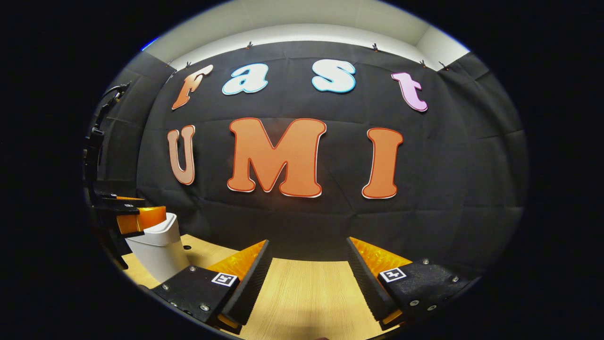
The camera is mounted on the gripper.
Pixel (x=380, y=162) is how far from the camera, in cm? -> 49.8 cm.
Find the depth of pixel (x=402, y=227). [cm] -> 51.9 cm.
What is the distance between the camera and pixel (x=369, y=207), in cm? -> 51.6 cm.
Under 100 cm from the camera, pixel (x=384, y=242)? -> Yes.
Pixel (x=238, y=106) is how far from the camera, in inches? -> 20.8 in.
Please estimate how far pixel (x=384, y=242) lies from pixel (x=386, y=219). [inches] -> 5.4 in.
